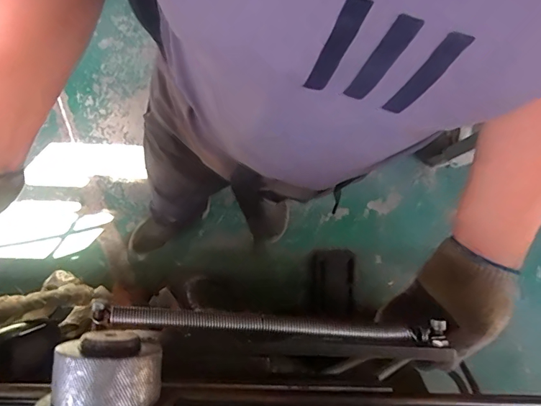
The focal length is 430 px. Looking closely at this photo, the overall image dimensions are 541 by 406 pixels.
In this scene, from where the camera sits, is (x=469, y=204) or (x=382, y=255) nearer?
(x=469, y=204)

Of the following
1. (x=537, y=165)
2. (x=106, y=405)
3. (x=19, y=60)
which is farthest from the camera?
(x=537, y=165)

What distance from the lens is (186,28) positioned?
284mm

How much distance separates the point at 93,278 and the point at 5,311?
0.970 m

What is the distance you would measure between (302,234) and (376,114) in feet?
3.821

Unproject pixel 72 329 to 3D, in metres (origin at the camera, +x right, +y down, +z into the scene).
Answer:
(-0.334, 0.213, 0.699)

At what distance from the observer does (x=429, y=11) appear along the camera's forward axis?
0.218 metres

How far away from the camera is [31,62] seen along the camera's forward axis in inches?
14.78

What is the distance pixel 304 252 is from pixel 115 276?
2.102 ft

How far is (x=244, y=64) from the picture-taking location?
0.279m

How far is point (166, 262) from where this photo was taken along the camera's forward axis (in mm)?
1451

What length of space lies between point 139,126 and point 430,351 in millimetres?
1331

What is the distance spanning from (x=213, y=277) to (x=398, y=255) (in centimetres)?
60.6

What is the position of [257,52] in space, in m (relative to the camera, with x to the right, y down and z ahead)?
(-0.008, -0.093, 0.265)

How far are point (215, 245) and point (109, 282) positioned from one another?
0.388m

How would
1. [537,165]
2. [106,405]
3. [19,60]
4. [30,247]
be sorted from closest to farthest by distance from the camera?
[106,405] → [19,60] → [537,165] → [30,247]

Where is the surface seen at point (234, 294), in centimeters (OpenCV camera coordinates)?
(-11.6, 29.1, 135.2)

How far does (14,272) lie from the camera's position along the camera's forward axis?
4.214ft

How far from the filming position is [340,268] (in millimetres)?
1417

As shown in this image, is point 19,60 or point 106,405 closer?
point 106,405

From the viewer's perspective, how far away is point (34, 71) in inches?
14.94

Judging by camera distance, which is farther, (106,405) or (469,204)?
(469,204)

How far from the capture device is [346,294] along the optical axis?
4.543 feet
